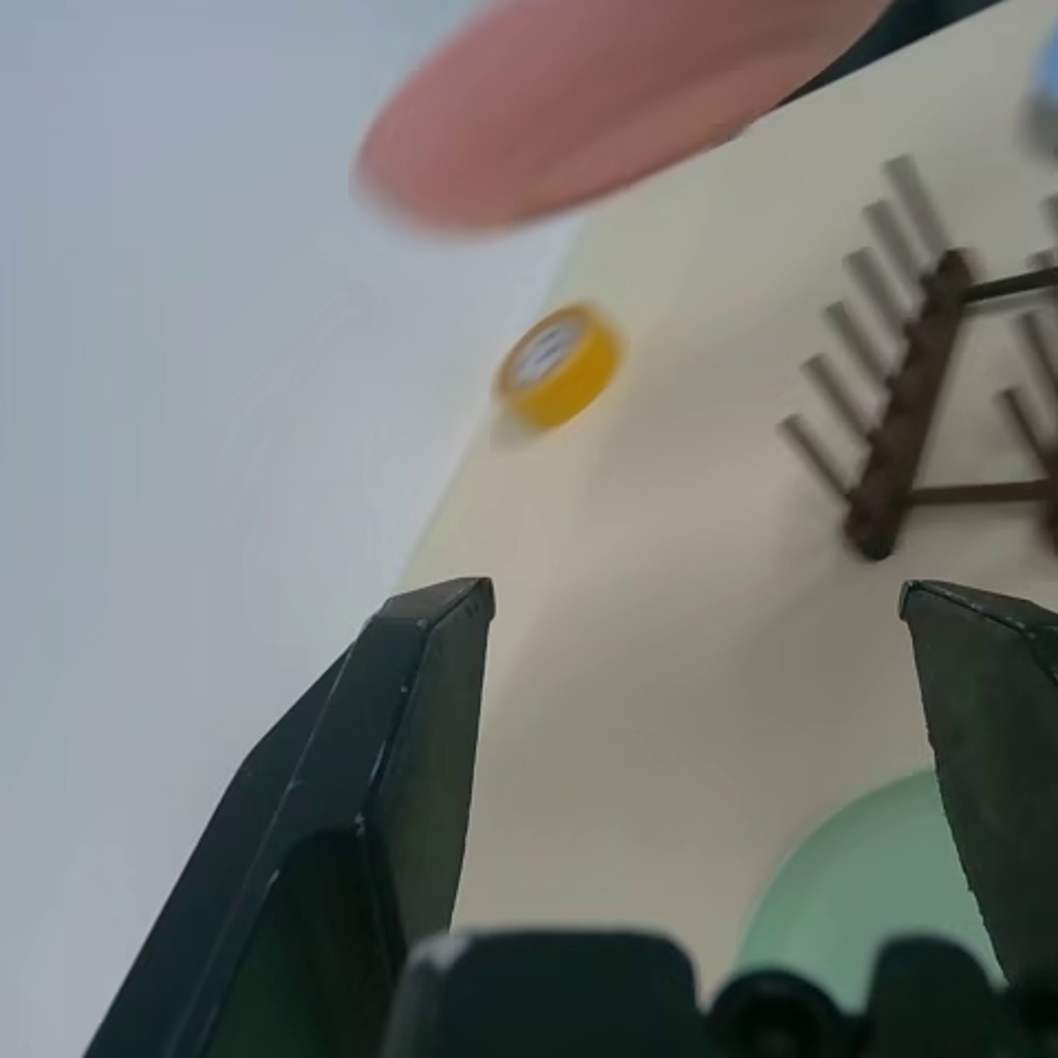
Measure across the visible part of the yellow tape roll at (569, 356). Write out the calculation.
Actual size ≈ 9.9 cm
Edges: (515, 411), (604, 322)
Size in pixels = √((604 − 515)² + (411 − 322)²) = 126 px
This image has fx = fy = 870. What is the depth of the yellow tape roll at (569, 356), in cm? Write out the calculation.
Depth = focal length × actual size ÷ size in pixels = 870 × 9.9 ÷ 126 = 68.4 cm
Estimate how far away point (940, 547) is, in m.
0.399
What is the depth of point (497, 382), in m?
0.733
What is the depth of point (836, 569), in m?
0.429
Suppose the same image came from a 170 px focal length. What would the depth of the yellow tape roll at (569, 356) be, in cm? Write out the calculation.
Depth = focal length × actual size ÷ size in pixels = 170 × 9.9 ÷ 126 = 13.4 cm
